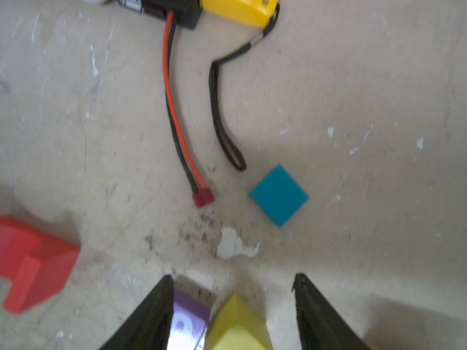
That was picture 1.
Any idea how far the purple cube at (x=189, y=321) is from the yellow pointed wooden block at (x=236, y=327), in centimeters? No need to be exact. 3 cm
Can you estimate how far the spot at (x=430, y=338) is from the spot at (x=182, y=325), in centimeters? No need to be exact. 17 cm
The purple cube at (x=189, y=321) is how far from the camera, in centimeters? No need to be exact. 12 cm
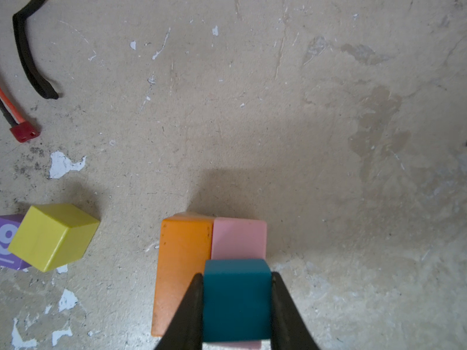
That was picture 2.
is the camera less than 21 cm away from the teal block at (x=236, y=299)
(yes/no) yes
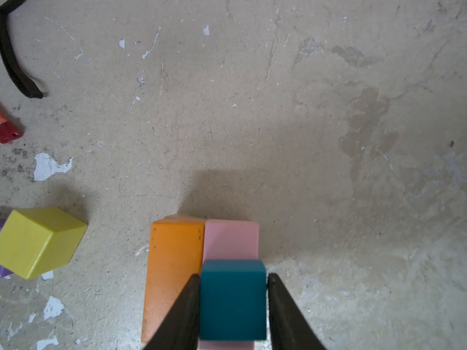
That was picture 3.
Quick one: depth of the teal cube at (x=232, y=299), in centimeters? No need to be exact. 9 cm
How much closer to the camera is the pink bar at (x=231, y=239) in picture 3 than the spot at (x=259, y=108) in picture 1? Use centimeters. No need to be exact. 5 cm
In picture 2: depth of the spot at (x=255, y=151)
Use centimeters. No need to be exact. 16 cm
